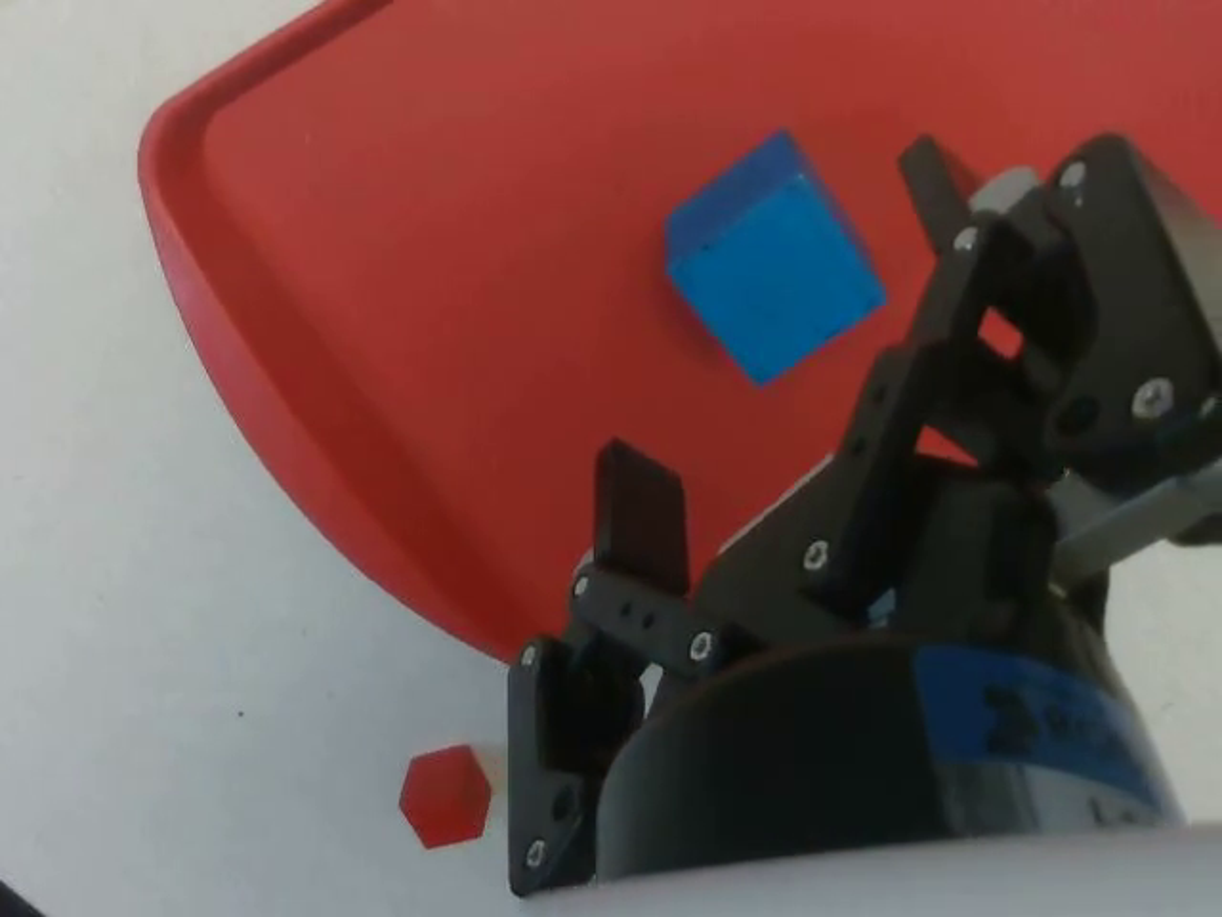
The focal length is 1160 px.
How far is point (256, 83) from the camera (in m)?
0.37
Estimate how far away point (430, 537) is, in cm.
44.8
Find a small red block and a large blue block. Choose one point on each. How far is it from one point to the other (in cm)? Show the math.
Small red block: at (442, 795), depth ~ 50.9 cm
Large blue block: at (772, 256), depth ~ 34.9 cm
Difference in the image plane ~ 23.9 cm
Depth difference = 50.9 - 34.9 = 16.0 cm
Straight-line distance = sqrt(difference in the image plane**2 + depth difference**2) = sqrt(23.9**2 + 16.0**2) = 28.8 cm
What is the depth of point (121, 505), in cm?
46.6
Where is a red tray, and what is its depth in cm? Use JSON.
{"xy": [442, 289], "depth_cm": 40.8}
